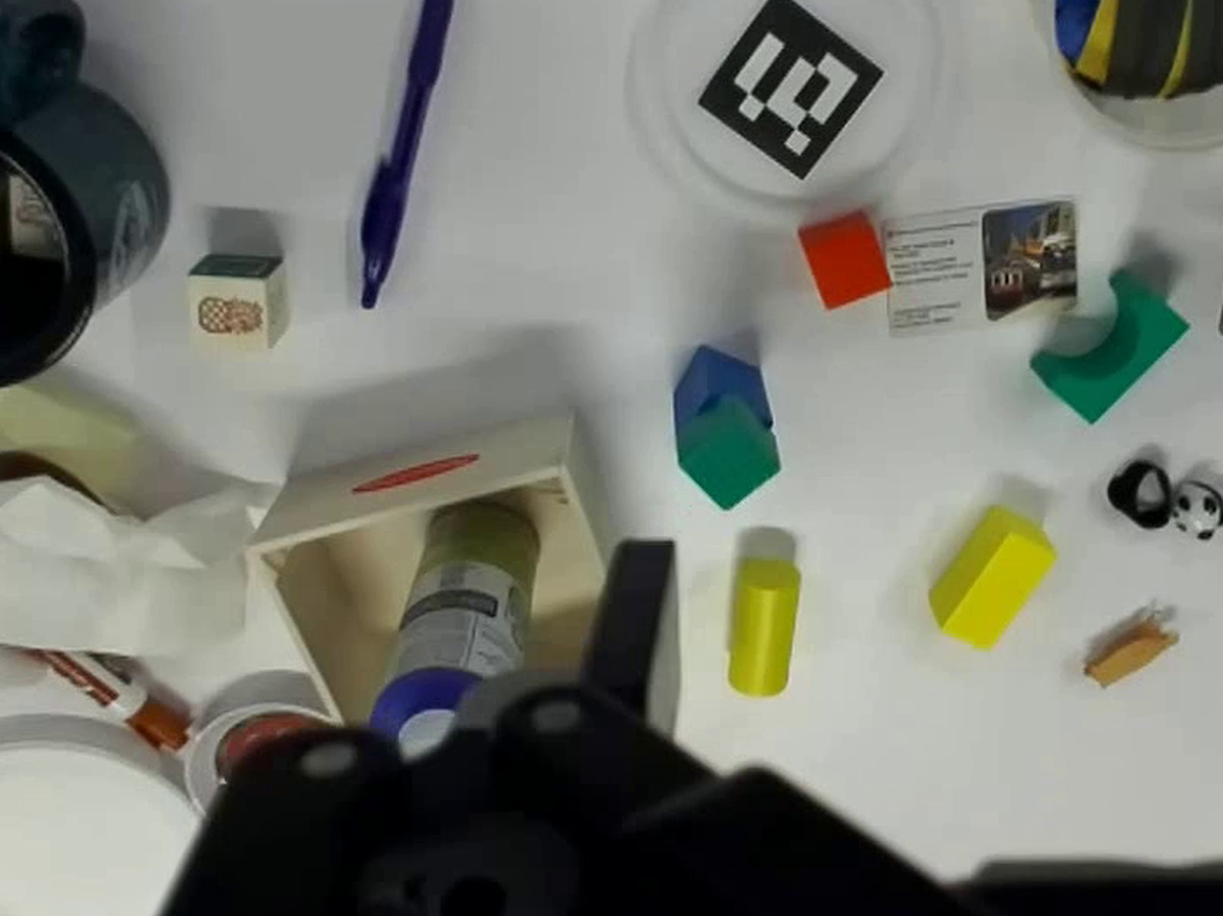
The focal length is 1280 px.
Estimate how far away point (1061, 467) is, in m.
0.60
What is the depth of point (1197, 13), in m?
0.46
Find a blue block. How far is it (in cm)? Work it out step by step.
Location: (716, 375)
Endpoints: (675, 392), (764, 385)
Span in pixels = √((764 − 675)² + (392 − 385)²) = 89 px
Physical span ≈ 3.7 cm
Distance from the camera = focal length × physical span ÷ span in pixels = 1280 × 3.7 ÷ 89 = 53.2 cm
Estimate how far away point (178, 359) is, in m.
0.54
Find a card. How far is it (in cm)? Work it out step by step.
Location: (988, 256)
Endpoints: (975, 210), (988, 322)
Span in pixels = √((988 − 975)² + (322 − 210)²) = 113 px
Physical span ≈ 5.1 cm
Distance from the camera = focal length × physical span ÷ span in pixels = 1280 × 5.1 ÷ 113 = 57.8 cm
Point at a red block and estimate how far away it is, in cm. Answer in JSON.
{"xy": [840, 244], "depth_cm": 51.7}
